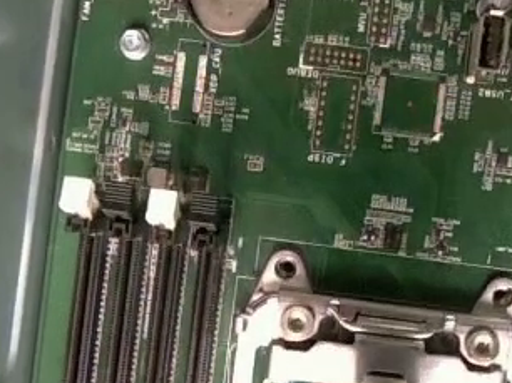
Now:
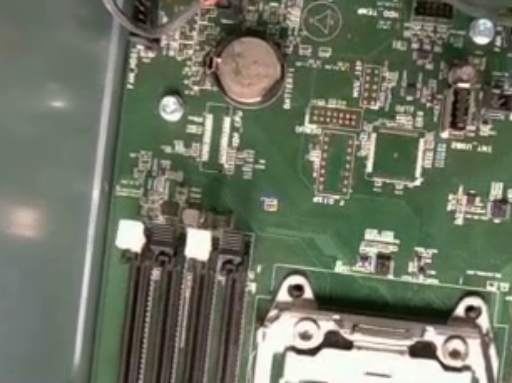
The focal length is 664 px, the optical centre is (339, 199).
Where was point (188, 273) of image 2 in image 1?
[152, 247]
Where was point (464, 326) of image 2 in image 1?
[493, 316]
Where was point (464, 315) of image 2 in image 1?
[492, 302]
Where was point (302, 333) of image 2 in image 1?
[292, 322]
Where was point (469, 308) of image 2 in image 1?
[499, 293]
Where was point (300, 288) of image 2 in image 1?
[290, 267]
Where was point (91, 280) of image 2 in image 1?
[32, 254]
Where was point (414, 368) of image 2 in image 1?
[431, 367]
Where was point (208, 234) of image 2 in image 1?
[174, 196]
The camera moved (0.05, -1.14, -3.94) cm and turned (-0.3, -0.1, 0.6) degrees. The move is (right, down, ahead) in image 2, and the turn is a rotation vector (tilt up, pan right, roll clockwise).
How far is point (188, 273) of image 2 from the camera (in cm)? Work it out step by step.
Match in image 1: (152, 247)
Lens distortion: small
With the camera's turn undone = (152, 247) rotated by (0.3, 0.1, -0.6) degrees = (154, 245)
Parallax in x = 154 - 188 = -34 px
Pixels from centre = 154 - 339 = -185 px
Depth = (focal length * move right - pixels from centre * move ahead) / parallax = (664 * 0.05 - (-185) * (-3.94)) / (-34) = (33.2 - 728.9) / (-34) = -695.7 / (-34) = 20.5 cm
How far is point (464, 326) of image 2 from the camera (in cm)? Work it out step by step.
Match in image 1: (493, 316)
Lens distortion: small
With the camera's turn undone = (493, 316) rotated by (0.3, 0.1, -0.6) degrees = (495, 311)
Parallax in x = 495 - 464 = 31 px
Pixels from centre = 495 - 339 = 156 px
Depth = (focal length * move right - pixels from centre * move ahead) / parallax = (664 * 0.05 - 156 * (-3.94)) / 31 = (33.2 - (-614.64)) / 31 = 647.84 / 31 = 20.9 cm
